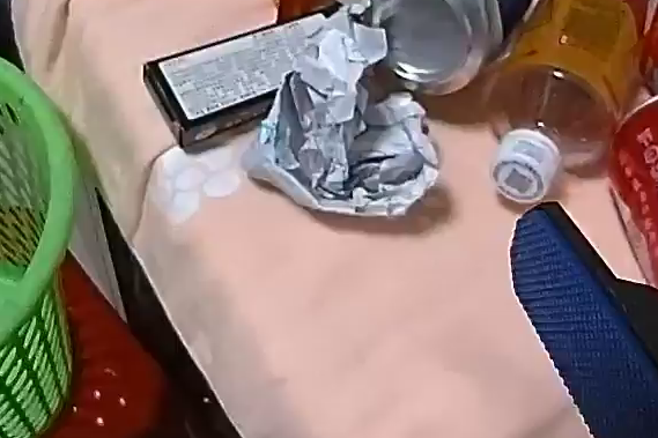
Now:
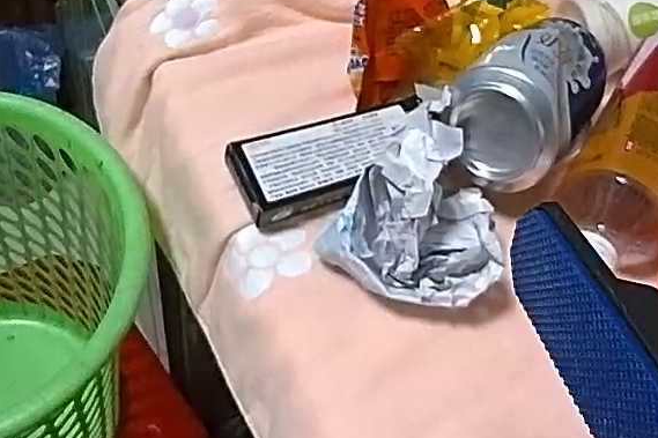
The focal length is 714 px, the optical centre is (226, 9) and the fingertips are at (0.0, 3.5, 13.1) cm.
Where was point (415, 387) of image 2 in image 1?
[358, 302]
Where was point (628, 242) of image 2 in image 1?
[572, 140]
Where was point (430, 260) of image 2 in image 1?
[362, 169]
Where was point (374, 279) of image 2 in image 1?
[303, 191]
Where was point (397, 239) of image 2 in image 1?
[324, 147]
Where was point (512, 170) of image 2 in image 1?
[441, 70]
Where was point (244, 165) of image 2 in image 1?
[162, 84]
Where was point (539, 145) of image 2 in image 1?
[467, 42]
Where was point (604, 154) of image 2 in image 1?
[538, 49]
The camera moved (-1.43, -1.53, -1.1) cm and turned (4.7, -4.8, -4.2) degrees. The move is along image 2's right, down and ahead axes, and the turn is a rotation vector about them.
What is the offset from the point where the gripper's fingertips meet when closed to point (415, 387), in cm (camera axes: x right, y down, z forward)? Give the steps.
Match in image 1: (358, 302)
Lens distortion: too large to triangulate
Estimated depth ≈ 27.0 cm
Right of the camera ≈ 8.2 cm
Down from the camera ≈ 16.4 cm
Offset = (right, down, depth) - fingertips = (8.2, 16.4, 27.0) - (0.0, 3.5, 13.1) = (8.2, 12.9, 13.9) cm
Would closing now pinch that exact spot? no
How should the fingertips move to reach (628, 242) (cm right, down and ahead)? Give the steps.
Match in image 1: (572, 140)
Lens distortion: too large to triangulate
Estimated depth ≈ 28.5 cm
Right of the camera ≈ 18.9 cm
Down from the camera ≈ 11.0 cm
Offset = (right, down, depth) - fingertips = (18.9, 11.0, 28.5) - (0.0, 3.5, 13.1) = (18.9, 7.5, 15.4) cm
Would closing now pinch that exact spot? no
